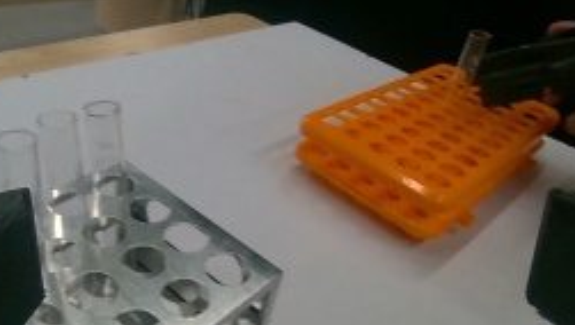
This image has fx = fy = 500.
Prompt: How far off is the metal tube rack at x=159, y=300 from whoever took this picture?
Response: 173 mm

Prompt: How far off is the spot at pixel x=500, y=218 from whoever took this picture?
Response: 410 mm

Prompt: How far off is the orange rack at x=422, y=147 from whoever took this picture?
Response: 375 mm

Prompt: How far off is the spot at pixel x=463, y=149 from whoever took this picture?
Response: 385 mm

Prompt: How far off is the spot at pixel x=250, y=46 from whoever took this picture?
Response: 610 mm

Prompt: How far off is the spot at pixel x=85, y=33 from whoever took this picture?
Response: 2144 mm

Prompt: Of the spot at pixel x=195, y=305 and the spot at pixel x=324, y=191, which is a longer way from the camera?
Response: the spot at pixel x=324, y=191

